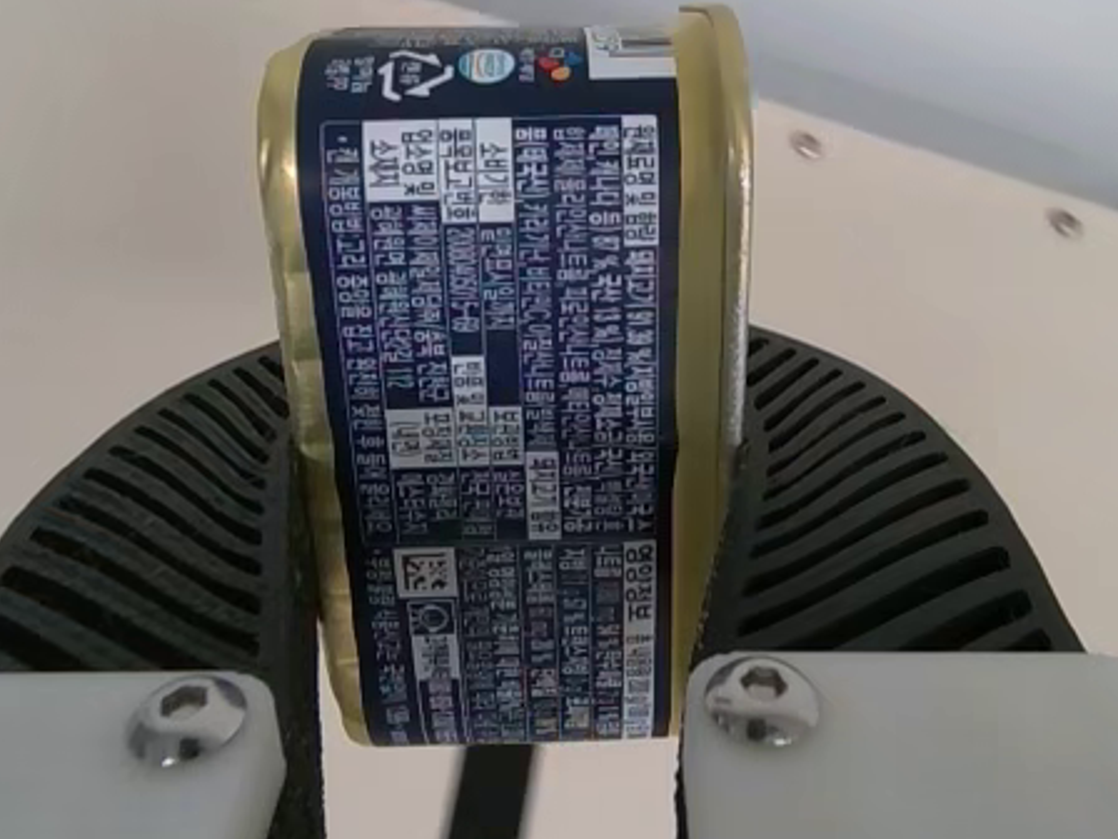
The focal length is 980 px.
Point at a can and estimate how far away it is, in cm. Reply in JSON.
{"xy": [507, 208], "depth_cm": 9.0}
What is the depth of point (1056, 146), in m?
0.527
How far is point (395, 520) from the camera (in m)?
0.100
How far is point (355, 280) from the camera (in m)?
0.092
